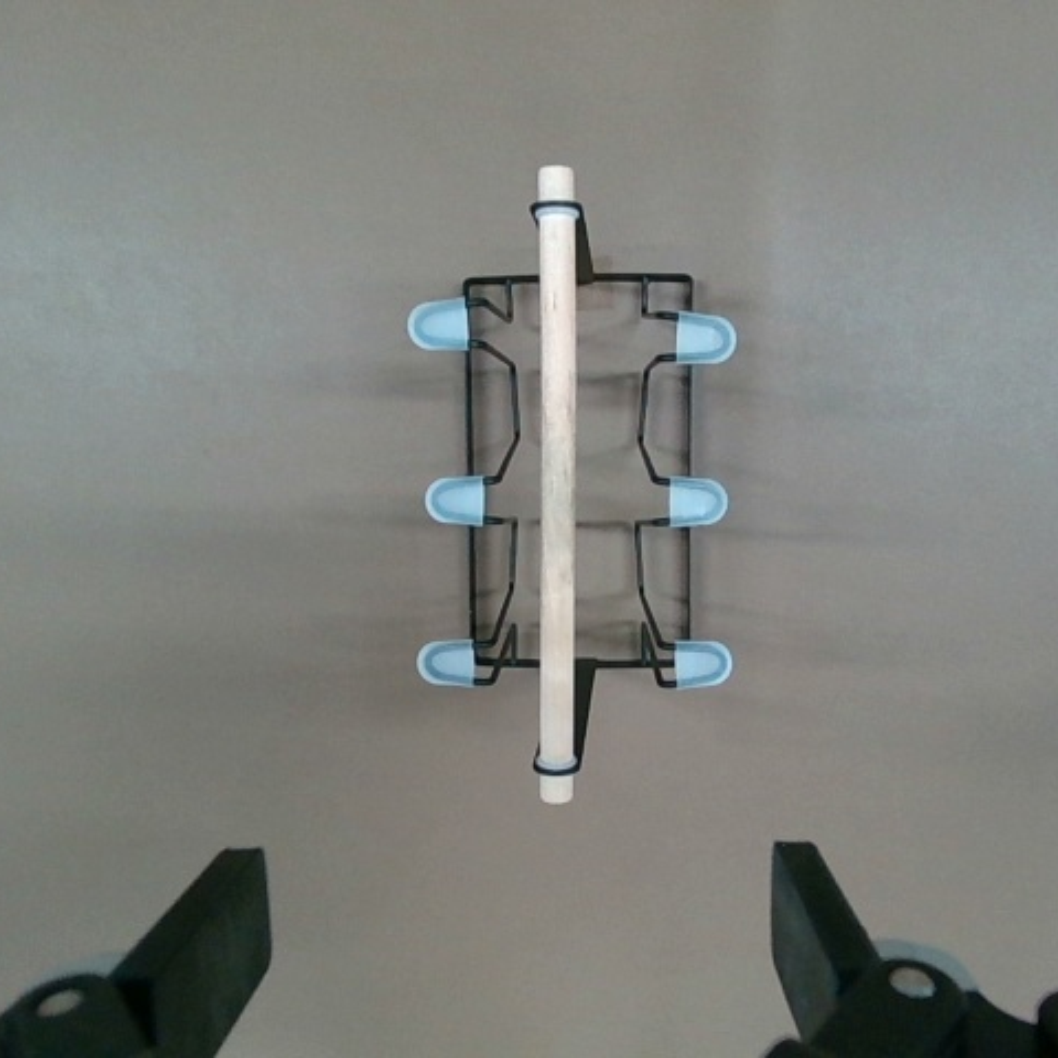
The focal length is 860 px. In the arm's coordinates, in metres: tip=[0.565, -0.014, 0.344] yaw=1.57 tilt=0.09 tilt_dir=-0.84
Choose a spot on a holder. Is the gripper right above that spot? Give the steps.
Holder: pixel (686, 503)
Going straight down, the gripper lands at: (598, 557)
Offset right in the image ≈ 0.050 m
Offset up in the image ≈ 0.036 m
Image right, in the arm's axes = (cos(yaw), sin(yaw)) = (cos(1.57), sin(1.57)) = (0.001, 1.000)
Image up, in the arm's axes = (-sin(yaw), cos(yaw)) = (-1.000, 0.001)
Move = offset right × image right + offset up × image up = 0.050 × (0.001, 1.000) + 0.036 × (-1.000, 0.001) = (-0.036, 0.050) m
New position = tip + move = (0.565, -0.014) + (-0.036, 0.050) = (0.529, 0.036) m
Length of the move = √((-0.036)² + 0.050²) = 0.062 m
Lined up (within 0.02 m)? 0.062 ≥ 0.02, so no
